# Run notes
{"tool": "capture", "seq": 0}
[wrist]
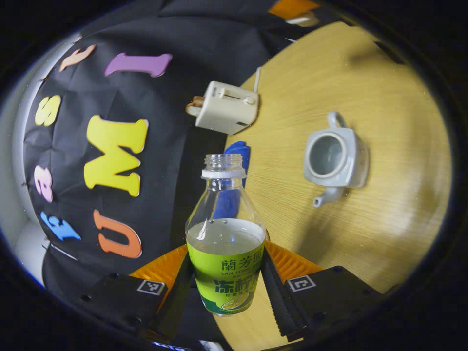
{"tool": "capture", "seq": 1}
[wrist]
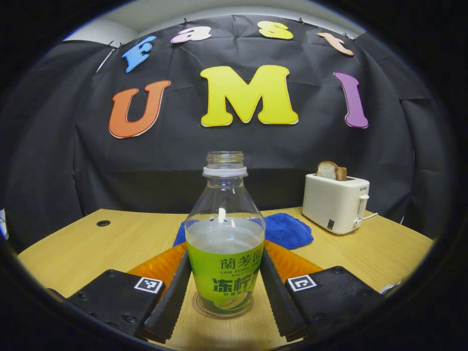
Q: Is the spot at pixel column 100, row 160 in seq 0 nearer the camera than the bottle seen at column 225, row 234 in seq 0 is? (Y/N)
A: N
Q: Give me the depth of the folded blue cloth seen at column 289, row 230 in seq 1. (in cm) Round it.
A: about 33 centimeters
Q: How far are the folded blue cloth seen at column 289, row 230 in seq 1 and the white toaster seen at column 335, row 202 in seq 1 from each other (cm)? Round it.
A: about 14 centimeters
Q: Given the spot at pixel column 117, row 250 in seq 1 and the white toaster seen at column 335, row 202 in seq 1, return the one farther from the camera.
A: the white toaster seen at column 335, row 202 in seq 1
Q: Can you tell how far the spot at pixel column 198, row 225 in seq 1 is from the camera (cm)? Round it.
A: about 9 centimeters
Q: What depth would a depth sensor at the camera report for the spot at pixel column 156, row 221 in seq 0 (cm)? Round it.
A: about 60 centimeters
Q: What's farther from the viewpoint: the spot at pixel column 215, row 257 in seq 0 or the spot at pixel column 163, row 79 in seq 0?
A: the spot at pixel column 163, row 79 in seq 0
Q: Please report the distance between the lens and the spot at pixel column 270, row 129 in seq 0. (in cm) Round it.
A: about 34 centimeters
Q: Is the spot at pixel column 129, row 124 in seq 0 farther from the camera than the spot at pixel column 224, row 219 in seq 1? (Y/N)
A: Y
